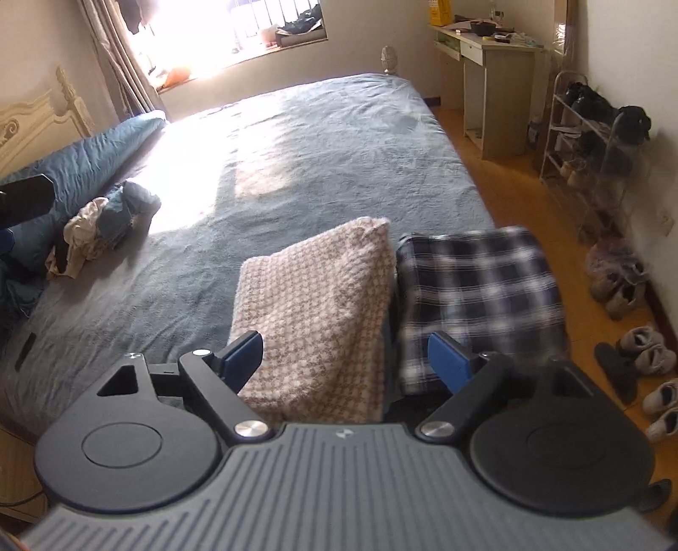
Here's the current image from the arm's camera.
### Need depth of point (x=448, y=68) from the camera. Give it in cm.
178.4 centimeters

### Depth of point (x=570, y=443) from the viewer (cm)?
4.4 centimeters

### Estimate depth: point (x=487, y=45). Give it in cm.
109.7 centimeters

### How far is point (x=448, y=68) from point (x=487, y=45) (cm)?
76.0 centimeters

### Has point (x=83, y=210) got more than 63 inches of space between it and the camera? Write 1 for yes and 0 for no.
0

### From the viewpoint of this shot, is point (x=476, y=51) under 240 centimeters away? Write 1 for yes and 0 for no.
1

